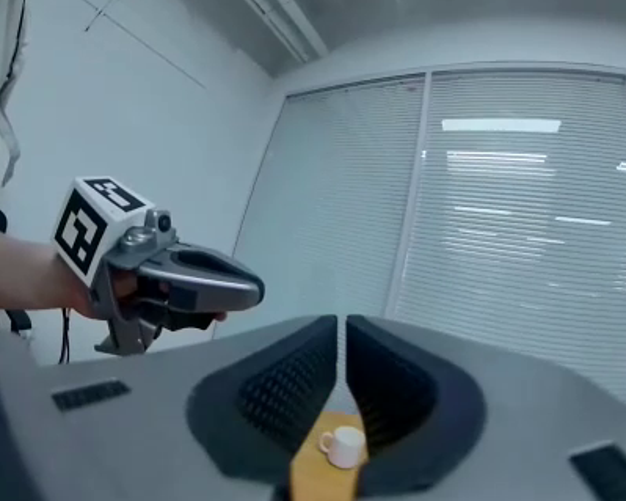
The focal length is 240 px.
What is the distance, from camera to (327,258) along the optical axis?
3.865 feet

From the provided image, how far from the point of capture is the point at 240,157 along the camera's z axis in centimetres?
161.9

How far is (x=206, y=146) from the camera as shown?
4.646 ft

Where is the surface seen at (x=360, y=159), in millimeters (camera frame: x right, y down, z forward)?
(242, -468, 1139)

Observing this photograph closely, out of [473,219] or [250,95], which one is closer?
[473,219]

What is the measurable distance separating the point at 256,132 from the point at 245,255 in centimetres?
94.2

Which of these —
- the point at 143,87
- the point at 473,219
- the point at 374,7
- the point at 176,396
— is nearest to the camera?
the point at 176,396

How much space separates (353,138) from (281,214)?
606mm

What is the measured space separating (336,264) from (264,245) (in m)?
0.51

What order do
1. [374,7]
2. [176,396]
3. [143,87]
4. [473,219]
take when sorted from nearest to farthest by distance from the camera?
[176,396], [473,219], [143,87], [374,7]

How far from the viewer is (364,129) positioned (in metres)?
1.14

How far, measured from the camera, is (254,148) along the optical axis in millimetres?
1629

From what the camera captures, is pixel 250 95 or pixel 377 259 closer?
pixel 377 259

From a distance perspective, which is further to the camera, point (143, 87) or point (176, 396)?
point (143, 87)

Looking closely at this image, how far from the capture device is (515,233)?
2.327 feet

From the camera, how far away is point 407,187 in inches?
38.75

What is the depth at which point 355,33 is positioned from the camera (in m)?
1.27

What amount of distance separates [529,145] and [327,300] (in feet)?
3.76

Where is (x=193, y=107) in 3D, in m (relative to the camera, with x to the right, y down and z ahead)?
(-0.813, -0.894, 1.295)

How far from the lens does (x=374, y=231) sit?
1054 mm

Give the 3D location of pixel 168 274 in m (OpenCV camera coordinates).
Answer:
(-0.114, 0.022, 0.178)

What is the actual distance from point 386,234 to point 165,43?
5.796 feet

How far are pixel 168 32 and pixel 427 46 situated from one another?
5.438 ft
